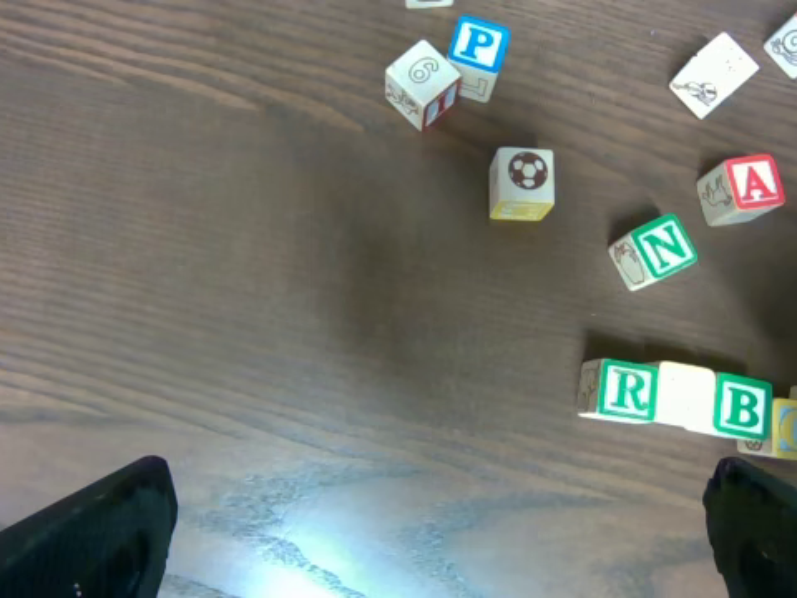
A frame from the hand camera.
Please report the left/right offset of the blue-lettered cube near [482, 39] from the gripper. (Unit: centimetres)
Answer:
2.6 centimetres to the right.
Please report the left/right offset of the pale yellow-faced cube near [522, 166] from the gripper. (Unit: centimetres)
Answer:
4.6 centimetres to the right.
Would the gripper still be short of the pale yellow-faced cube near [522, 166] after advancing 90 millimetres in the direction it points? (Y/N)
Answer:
Y.
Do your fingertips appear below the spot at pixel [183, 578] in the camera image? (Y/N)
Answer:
N.
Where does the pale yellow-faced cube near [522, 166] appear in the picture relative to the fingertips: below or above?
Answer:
Above.
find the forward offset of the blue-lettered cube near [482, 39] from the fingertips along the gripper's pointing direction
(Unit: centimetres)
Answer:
25.8 centimetres.
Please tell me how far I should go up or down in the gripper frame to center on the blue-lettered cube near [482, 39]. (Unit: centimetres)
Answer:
7.1 centimetres up.
